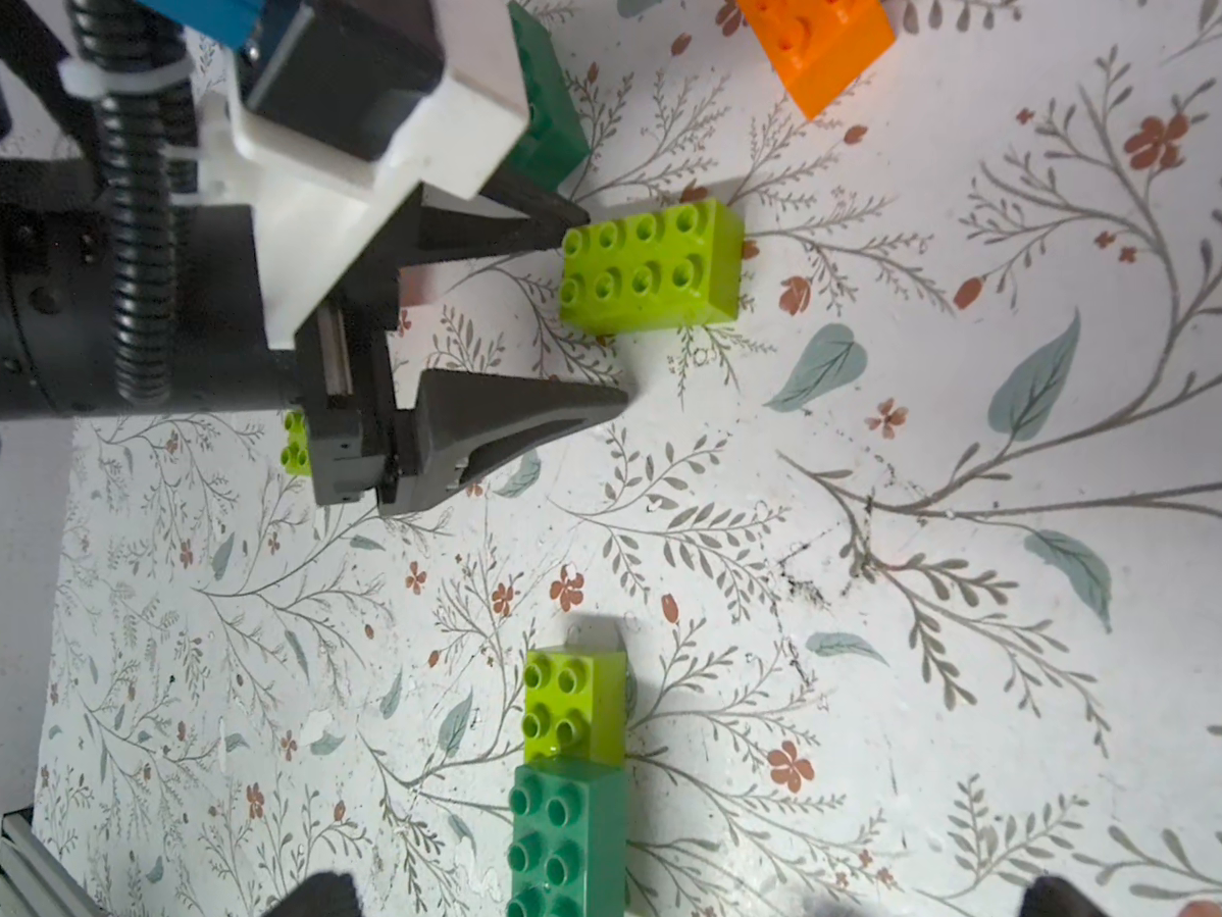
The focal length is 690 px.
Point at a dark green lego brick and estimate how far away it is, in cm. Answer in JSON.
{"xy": [570, 795], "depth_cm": 20.8}
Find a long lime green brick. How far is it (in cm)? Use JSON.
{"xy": [646, 268], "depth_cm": 23.0}
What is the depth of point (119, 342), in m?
0.15
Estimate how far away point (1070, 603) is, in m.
0.17
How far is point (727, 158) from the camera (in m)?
0.24
